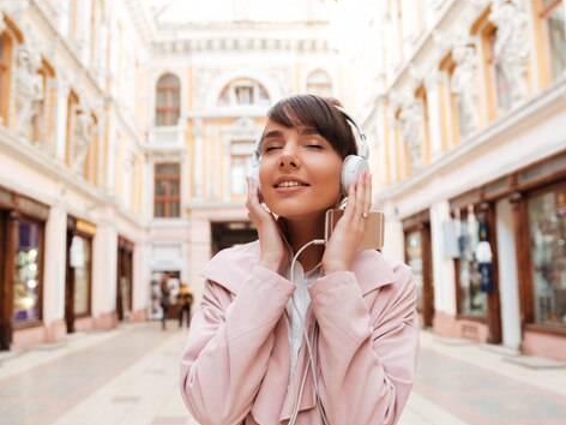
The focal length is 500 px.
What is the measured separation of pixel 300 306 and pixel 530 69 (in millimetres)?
10031

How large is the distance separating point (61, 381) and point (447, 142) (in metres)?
10.8

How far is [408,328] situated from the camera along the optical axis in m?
1.21

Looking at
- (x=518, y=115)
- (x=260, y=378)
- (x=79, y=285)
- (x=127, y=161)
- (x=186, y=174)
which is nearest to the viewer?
(x=260, y=378)

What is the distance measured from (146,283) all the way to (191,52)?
38.7 ft

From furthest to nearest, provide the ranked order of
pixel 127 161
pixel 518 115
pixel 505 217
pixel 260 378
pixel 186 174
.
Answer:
pixel 186 174 → pixel 127 161 → pixel 505 217 → pixel 518 115 → pixel 260 378

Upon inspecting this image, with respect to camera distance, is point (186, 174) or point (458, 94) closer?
point (458, 94)

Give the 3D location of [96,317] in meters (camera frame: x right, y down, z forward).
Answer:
(-6.07, 3.42, 15.82)

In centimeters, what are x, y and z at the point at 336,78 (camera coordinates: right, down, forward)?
(270, -680, 2555)

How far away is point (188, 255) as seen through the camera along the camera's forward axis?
917 inches

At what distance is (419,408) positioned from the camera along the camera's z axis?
5.70 meters

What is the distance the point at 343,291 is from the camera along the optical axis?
1.10 meters

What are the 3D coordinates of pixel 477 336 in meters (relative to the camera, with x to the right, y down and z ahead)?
(4.53, 2.89, 11.71)

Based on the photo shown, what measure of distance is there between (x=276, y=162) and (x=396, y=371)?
57 cm

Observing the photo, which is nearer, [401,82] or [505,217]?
[505,217]

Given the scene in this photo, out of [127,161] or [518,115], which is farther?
[127,161]

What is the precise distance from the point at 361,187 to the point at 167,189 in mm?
24100

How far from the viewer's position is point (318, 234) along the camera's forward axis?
4.38ft

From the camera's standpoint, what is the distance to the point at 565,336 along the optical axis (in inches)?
340

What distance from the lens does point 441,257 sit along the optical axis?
1340 cm

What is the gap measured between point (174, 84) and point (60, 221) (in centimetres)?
1421

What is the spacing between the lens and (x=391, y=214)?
17699mm

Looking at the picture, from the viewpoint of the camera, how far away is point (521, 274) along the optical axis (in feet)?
33.1
